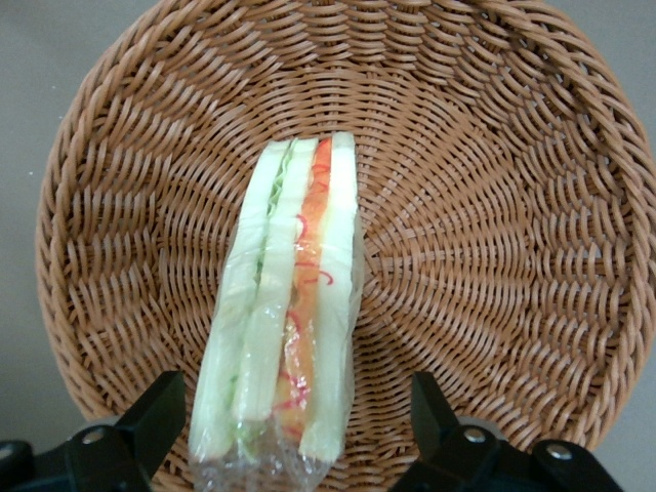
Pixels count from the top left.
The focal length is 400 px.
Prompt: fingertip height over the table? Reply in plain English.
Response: The fingertips are 8.1 cm off the table.

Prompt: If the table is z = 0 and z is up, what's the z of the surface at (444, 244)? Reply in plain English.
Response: Measured up from the table, the surface at (444, 244) is at 1.5 cm.

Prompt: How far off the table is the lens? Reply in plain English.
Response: The camera is 23.7 cm above the table.

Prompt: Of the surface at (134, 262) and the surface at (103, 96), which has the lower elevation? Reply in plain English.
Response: Of the surface at (134, 262) and the surface at (103, 96), the surface at (134, 262) is lower.

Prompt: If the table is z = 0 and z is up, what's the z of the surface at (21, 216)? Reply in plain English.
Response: Measured up from the table, the surface at (21, 216) is at 0.0 cm.

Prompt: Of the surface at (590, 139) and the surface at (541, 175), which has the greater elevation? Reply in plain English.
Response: Of the surface at (590, 139) and the surface at (541, 175), the surface at (590, 139) is higher.

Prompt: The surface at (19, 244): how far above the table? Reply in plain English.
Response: The surface at (19, 244) is 0.0 cm above the table.

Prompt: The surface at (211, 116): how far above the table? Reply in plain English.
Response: The surface at (211, 116) is 1.6 cm above the table.

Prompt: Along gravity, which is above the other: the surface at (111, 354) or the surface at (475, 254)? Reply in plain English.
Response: Of the surface at (111, 354) and the surface at (475, 254), the surface at (111, 354) is higher.

